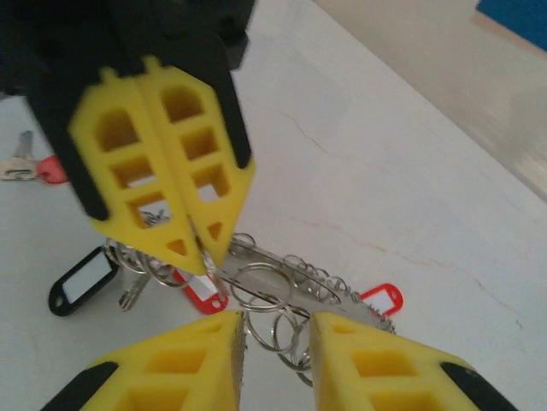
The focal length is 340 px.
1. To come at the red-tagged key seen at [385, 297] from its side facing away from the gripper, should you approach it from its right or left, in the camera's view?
right
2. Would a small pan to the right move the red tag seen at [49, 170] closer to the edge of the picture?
yes
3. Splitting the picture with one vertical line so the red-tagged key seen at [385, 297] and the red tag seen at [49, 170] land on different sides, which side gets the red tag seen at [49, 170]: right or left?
left
